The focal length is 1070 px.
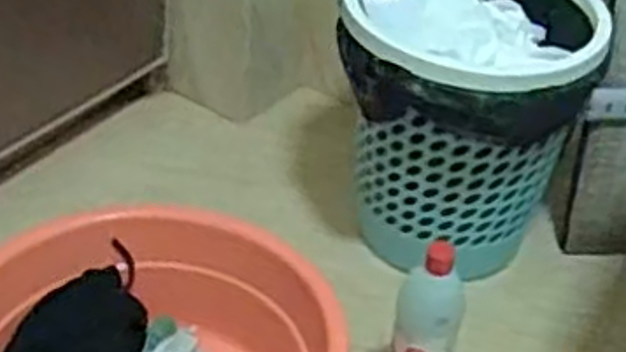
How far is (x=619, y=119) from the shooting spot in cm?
110.2

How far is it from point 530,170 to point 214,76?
16.66 inches

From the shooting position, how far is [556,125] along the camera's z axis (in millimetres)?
1033

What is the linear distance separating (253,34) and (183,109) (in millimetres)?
164

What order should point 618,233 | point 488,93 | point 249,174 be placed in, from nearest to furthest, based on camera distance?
point 488,93 < point 618,233 < point 249,174

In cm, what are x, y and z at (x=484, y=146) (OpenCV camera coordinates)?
(16.2, -2.8, 100.2)

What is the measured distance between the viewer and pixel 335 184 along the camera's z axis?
4.320 feet

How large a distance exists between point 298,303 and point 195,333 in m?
0.109

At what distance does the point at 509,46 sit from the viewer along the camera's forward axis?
40.71 inches

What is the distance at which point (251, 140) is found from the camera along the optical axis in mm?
1330

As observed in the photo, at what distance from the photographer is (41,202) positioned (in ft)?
3.856

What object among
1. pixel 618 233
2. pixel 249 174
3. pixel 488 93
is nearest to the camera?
pixel 488 93

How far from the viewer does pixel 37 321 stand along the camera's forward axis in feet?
3.155

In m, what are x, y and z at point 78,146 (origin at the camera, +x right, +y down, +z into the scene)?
(-0.265, -0.033, 1.244)

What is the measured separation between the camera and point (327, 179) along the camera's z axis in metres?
1.322

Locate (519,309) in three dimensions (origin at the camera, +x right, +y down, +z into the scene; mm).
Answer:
(214, 138, 1092)

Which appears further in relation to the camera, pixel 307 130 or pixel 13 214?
pixel 307 130

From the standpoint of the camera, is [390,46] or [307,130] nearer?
[390,46]

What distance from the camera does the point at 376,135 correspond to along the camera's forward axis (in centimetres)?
106.6

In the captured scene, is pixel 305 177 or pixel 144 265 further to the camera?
pixel 305 177

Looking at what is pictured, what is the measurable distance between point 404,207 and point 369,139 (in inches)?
3.13

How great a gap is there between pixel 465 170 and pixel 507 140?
0.052 metres

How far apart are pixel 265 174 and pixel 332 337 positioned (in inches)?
16.28
